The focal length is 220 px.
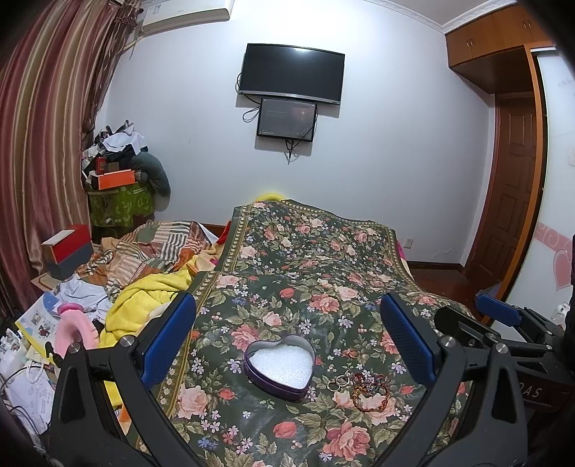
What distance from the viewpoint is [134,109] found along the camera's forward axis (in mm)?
1320

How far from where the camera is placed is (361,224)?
100.1 cm

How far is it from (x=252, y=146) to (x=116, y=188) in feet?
3.35

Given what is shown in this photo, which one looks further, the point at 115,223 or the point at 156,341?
the point at 115,223

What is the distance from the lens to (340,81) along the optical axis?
1.29m

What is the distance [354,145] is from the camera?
151.8 centimetres

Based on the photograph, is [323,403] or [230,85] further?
[230,85]

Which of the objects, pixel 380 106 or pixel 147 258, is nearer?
pixel 147 258

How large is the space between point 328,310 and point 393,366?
0.16 m

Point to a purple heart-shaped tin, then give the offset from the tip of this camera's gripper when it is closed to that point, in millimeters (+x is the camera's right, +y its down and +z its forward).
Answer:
(279, 365), offset (-12, 148, 131)

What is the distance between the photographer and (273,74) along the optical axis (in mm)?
1267

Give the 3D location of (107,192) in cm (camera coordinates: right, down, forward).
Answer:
(-123.1, -27.0, 111.1)

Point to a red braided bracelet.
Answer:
(370,397)

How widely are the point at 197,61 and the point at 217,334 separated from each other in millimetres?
1862

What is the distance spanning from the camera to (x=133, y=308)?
0.37 metres

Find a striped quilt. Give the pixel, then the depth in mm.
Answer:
(158, 248), 911 mm

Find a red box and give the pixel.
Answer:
(68, 248)

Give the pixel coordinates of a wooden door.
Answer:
(514,187)

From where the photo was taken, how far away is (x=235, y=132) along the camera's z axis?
147.1cm

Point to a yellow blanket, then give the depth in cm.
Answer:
[144,298], 40.8 cm

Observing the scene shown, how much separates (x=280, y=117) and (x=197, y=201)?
2.947 ft

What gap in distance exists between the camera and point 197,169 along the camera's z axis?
1553 mm

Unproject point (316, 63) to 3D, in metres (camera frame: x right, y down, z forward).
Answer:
(0.196, -1.201, 1.239)
